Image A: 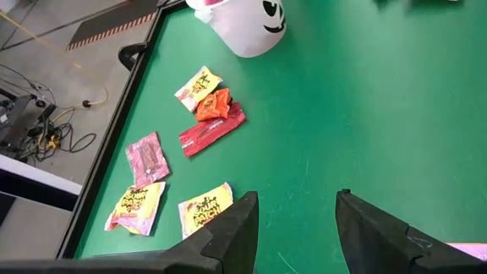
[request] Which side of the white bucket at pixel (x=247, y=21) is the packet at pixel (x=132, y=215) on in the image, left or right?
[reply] left
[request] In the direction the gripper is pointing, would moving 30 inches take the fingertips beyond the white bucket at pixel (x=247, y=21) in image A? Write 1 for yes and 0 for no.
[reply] 1
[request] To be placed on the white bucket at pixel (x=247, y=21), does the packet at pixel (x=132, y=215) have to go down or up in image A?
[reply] up
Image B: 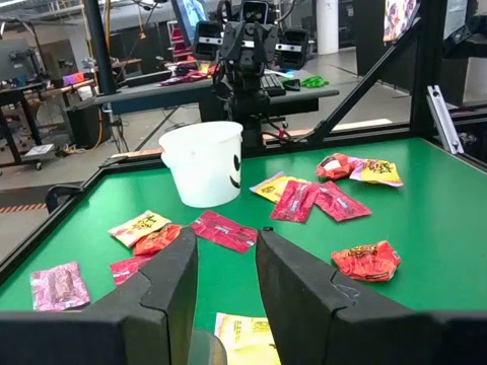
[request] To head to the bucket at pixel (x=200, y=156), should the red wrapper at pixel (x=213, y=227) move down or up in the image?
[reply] up
